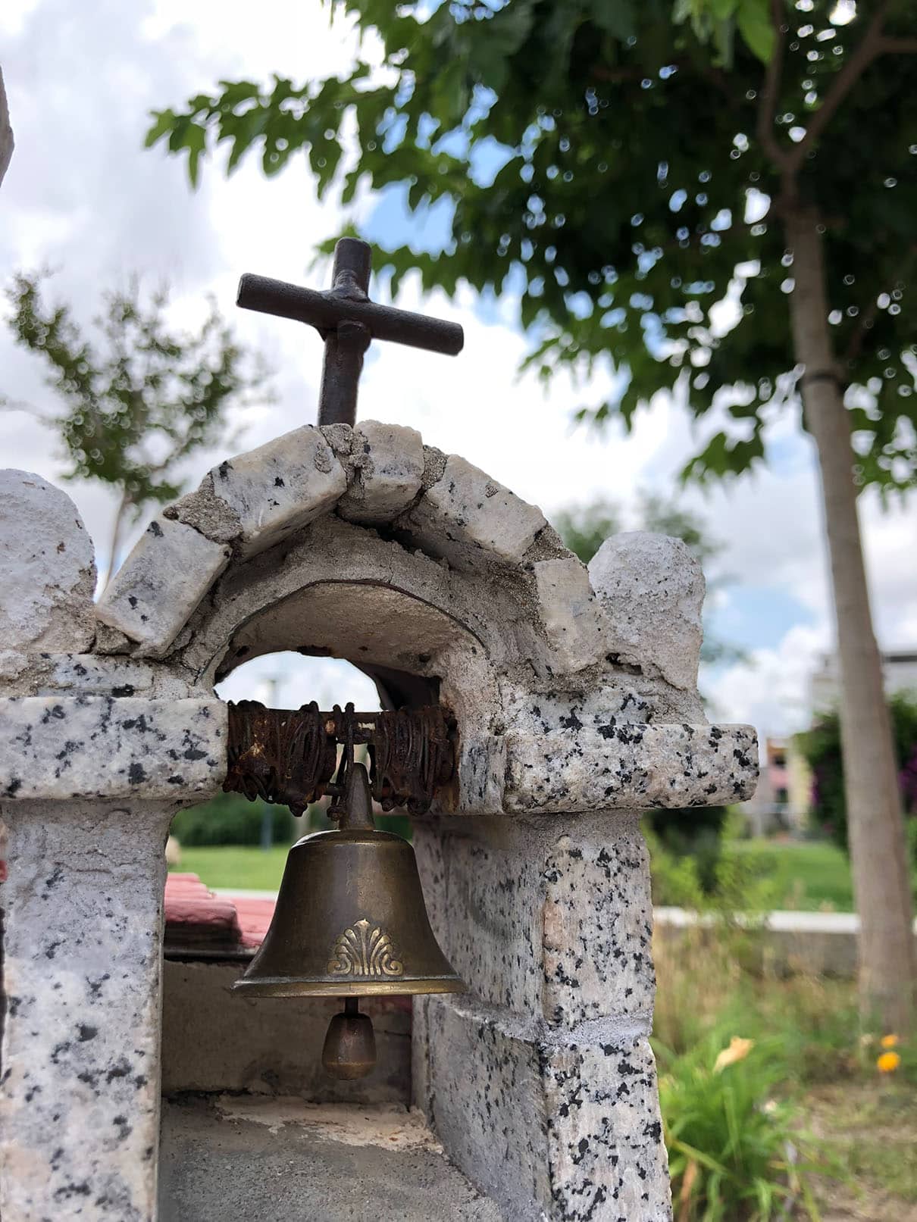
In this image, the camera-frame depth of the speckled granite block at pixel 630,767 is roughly 17.7 inches.
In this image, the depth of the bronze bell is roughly 18.1 inches.
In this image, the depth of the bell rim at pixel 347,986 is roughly 17.5 inches.
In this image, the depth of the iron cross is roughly 19.0 inches.
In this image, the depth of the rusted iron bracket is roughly 18.3 inches.
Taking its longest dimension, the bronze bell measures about 3.8 inches.
